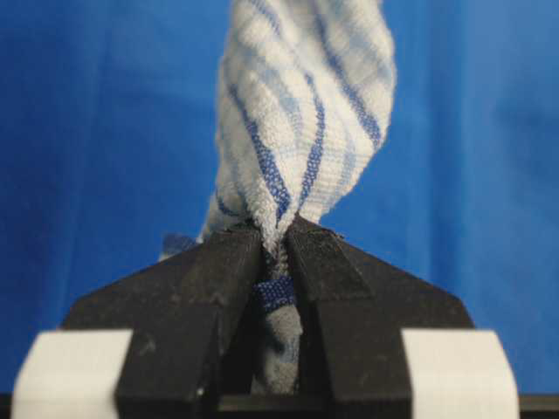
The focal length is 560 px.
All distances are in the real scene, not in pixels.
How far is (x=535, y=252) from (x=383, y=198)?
129mm

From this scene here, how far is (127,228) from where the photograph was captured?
0.451 m

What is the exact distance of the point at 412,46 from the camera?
0.494 meters

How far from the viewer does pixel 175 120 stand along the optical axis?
47.6 cm

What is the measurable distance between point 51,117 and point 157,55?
106 mm

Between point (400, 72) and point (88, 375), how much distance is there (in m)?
0.449

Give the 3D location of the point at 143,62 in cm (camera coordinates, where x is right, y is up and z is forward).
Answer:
(-11.1, 12.6, 49.1)

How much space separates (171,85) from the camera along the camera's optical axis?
0.485m

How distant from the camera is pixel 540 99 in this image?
1.577 ft

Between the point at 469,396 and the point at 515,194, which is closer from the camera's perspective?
the point at 469,396

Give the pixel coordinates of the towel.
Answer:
(301,114)

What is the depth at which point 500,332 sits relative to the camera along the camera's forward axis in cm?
8.7

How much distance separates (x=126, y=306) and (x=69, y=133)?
402mm

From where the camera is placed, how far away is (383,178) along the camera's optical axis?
1.515 ft

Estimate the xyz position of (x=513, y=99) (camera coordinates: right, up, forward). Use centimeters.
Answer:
(21.1, 9.2, 48.1)

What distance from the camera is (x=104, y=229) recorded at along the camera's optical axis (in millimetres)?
451

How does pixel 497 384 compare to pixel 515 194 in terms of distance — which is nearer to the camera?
pixel 497 384

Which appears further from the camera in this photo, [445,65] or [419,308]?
[445,65]
